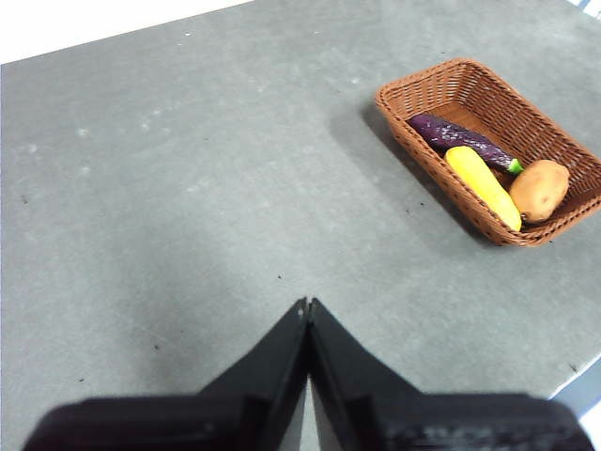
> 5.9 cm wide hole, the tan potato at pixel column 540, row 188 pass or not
nope
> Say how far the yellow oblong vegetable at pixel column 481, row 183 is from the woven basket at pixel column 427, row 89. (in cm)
19.2
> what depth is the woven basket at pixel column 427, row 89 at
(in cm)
62.6
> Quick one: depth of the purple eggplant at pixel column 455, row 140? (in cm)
57.0
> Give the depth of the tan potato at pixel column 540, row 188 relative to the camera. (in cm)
50.6
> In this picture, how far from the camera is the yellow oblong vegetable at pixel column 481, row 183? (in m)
0.509
